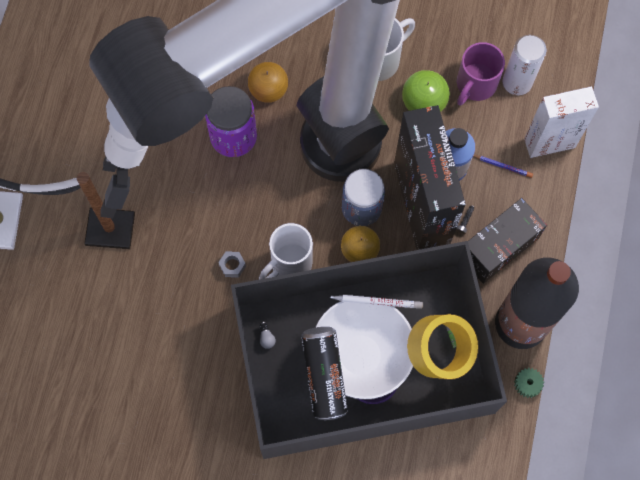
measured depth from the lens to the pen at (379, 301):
1.82 m
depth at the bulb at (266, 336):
1.88 m
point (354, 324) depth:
1.87 m
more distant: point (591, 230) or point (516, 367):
point (591, 230)
